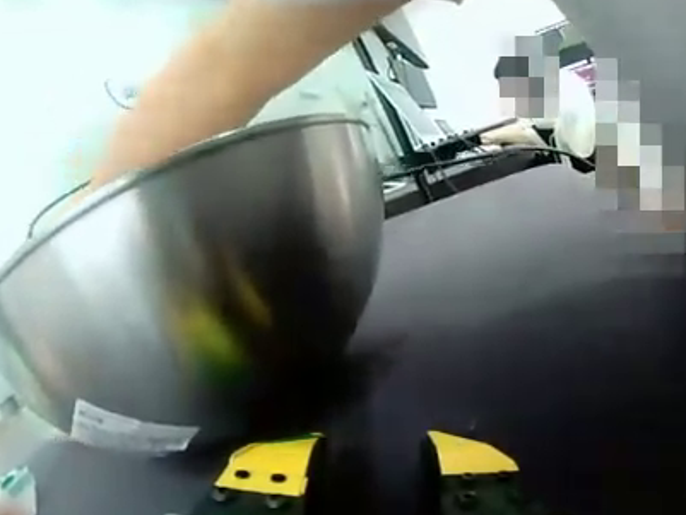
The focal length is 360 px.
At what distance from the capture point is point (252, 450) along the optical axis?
9.7 cm

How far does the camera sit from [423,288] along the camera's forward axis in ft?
1.018

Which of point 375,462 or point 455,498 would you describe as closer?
point 455,498

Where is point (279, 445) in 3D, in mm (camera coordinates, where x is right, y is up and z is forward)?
(-21, -58, 101)

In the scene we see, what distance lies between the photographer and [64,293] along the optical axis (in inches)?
3.57

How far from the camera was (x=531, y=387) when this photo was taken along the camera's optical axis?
0.134 metres

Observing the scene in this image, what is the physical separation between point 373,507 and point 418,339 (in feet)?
0.422

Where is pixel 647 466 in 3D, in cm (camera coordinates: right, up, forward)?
(9.1, -5.9, 6.5)

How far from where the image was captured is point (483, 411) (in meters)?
0.135

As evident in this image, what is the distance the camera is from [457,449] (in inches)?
3.59

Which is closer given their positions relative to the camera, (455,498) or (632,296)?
(455,498)

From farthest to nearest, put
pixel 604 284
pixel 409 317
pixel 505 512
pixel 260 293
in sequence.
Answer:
1. pixel 409 317
2. pixel 604 284
3. pixel 260 293
4. pixel 505 512

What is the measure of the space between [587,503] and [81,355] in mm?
168

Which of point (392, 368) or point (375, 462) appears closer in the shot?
point (375, 462)

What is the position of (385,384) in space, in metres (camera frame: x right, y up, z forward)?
(0.023, -0.069, 0.189)

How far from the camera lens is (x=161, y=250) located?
0.317 ft

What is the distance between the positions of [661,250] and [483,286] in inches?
5.51

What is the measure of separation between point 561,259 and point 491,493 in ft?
0.733

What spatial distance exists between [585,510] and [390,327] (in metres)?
0.197

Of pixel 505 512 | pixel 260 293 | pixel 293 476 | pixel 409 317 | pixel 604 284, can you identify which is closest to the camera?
pixel 505 512

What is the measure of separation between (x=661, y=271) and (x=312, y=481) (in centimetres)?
21.7

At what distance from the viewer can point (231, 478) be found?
0.080 metres

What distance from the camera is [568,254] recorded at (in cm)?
24.1
